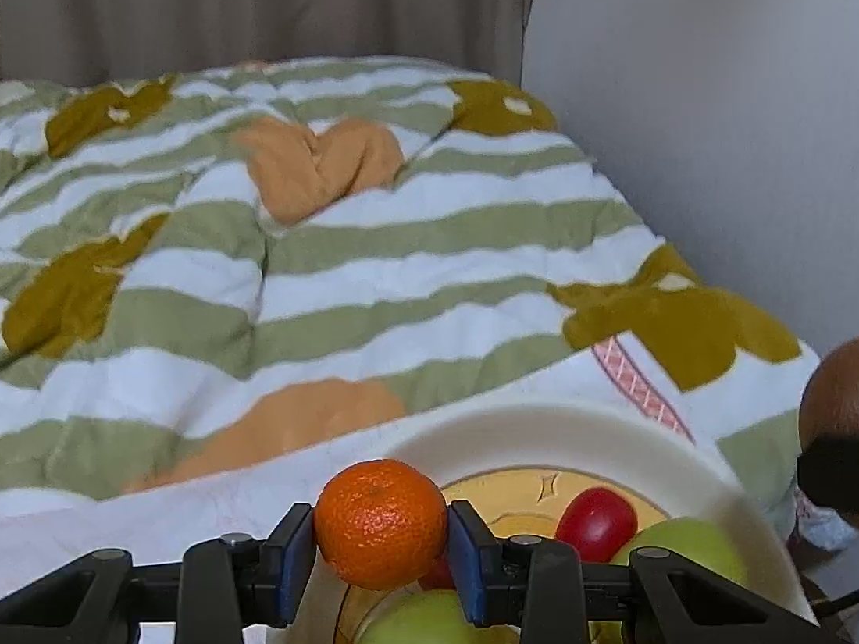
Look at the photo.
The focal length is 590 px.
> What's the minimum gripper opening that fits around the small orange in meters?
0.033
> How distant is the plate at (547, 438) from the red fruit at (595, 522) in meters?
0.044
> distance from the small orange at (379, 522) to the green apple at (428, 636) in meters?
0.043
